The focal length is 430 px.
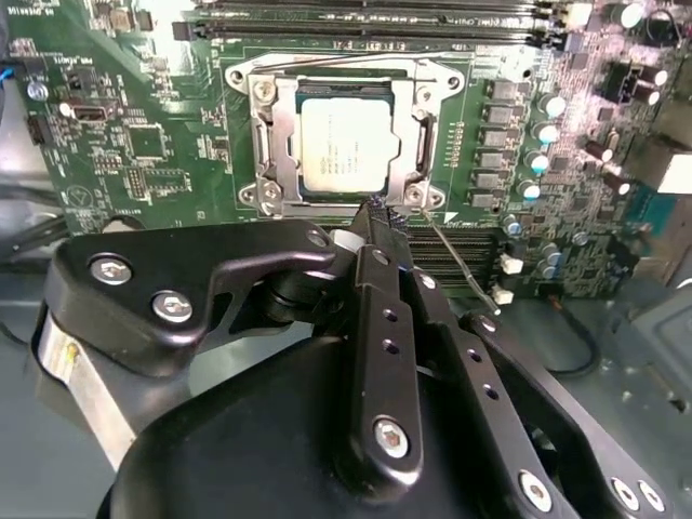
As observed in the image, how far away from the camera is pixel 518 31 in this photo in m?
0.174

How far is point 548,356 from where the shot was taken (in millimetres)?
214

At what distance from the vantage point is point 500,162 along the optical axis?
0.200 m

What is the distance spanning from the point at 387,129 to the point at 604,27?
0.321 feet

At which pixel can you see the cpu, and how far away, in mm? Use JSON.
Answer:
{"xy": [345, 146], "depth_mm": 193}

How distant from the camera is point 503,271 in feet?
0.738

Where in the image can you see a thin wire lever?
(476, 287)

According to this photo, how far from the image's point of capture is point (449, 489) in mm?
66

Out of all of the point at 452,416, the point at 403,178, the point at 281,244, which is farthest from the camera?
the point at 403,178

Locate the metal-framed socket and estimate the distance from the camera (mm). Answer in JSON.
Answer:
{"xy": [267, 118], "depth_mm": 191}

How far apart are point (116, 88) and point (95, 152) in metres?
0.034

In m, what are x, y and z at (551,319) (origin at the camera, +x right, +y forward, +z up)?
(0.116, 0.238, -0.035)

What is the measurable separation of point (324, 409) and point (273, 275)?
0.043 meters

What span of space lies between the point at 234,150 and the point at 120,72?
5.6 cm

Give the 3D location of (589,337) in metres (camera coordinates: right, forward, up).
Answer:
(0.123, 0.214, -0.041)

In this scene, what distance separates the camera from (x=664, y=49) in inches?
7.06

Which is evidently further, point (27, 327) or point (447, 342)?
point (27, 327)

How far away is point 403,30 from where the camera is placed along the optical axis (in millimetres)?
174

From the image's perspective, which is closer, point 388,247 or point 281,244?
point 281,244

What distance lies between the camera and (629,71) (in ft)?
0.578
